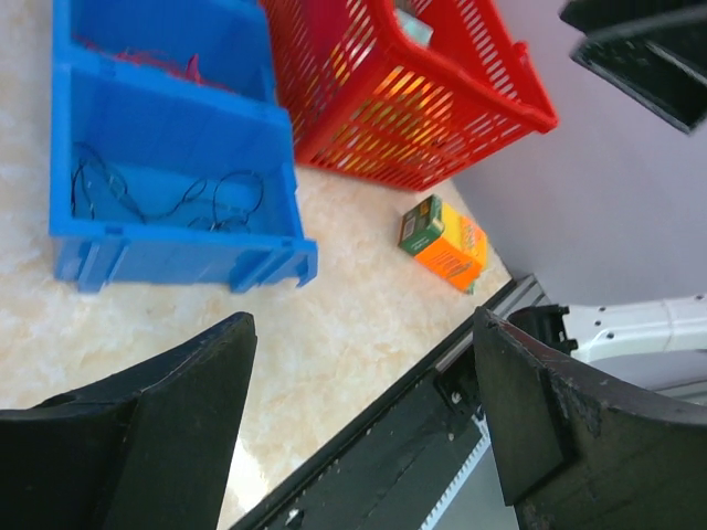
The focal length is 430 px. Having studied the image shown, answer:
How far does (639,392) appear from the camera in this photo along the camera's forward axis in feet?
0.26

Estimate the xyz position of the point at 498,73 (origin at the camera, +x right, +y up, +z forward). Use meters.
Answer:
(0.210, 0.289, 0.645)

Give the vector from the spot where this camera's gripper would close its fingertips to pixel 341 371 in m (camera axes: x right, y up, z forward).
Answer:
(-0.021, -0.101, 0.343)

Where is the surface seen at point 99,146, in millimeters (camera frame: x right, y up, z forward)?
(-241, 111, 398)

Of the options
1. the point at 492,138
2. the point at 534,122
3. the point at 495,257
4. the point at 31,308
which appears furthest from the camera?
the point at 495,257

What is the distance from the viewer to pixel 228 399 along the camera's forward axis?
0.12m

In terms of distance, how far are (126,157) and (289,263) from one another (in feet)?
0.63

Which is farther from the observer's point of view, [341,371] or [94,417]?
[341,371]

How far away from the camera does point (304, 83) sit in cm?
54.3

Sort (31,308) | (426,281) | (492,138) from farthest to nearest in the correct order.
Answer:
(426,281), (492,138), (31,308)

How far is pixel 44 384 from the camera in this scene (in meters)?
0.32

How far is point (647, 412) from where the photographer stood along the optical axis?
6.3cm

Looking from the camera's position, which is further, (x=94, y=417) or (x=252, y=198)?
(x=252, y=198)

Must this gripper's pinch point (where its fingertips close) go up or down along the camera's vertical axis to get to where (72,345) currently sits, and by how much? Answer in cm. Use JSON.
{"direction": "down", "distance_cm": 4.5}

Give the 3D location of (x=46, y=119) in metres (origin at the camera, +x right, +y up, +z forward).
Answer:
(-0.297, 0.139, 0.406)

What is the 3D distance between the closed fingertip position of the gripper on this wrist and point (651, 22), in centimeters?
22.5

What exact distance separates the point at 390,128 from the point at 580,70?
391mm

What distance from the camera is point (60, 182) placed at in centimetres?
28.0

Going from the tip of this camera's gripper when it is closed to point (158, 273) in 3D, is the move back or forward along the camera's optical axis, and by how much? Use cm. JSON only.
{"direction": "forward", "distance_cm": 23.1}

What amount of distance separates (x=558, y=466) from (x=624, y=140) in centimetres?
76.3

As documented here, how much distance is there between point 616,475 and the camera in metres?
0.06

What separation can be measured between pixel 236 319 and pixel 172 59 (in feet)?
1.61

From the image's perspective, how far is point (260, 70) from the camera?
543mm

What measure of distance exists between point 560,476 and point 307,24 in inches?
22.50

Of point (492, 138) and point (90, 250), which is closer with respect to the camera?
point (90, 250)

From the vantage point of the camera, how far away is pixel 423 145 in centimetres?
58.4

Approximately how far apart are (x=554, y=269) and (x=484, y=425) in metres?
0.39
